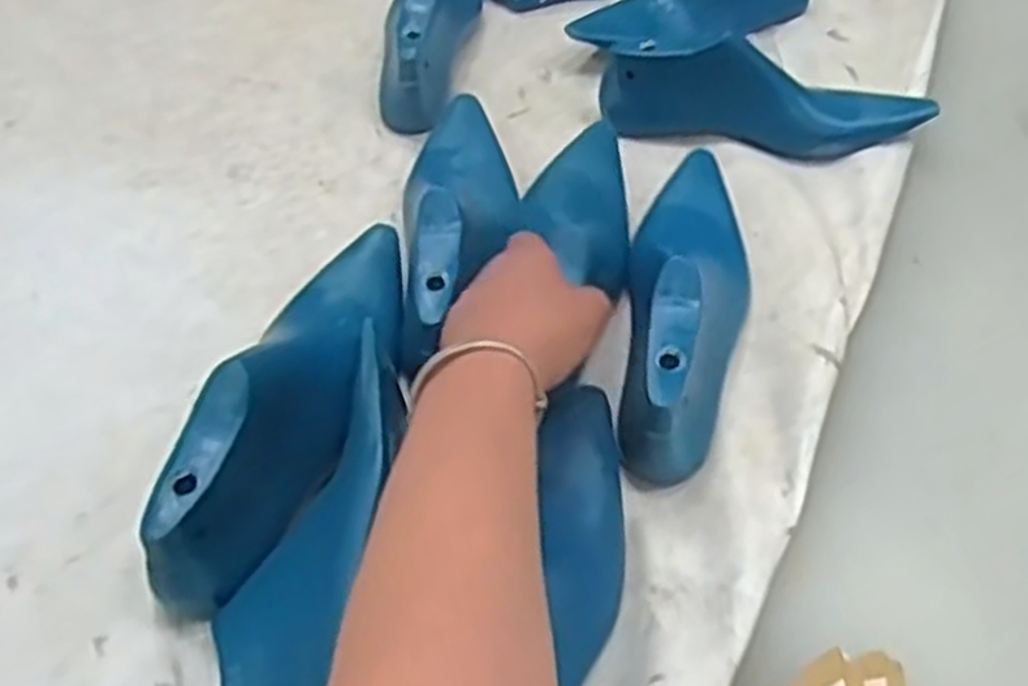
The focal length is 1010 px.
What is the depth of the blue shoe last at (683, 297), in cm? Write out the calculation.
Edges: (700, 148), (676, 484)
True size ~ 20.5 cm
Size in pixels = sqrt((700 - 676)**2 + (484 - 148)**2) = 337 px
Distance from the camera = focal length * true size / size in pixels = 1010 * 20.5 / 337 = 61.4 cm
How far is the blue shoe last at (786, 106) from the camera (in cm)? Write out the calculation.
Edges: (604, 72), (936, 115)
True size ~ 26.1 cm
Size in pixels = sqrt((936 - 604)**2 + (115 - 72)**2) = 335 px
Distance from the camera = focal length * true size / size in pixels = 1010 * 26.1 / 335 = 78.7 cm
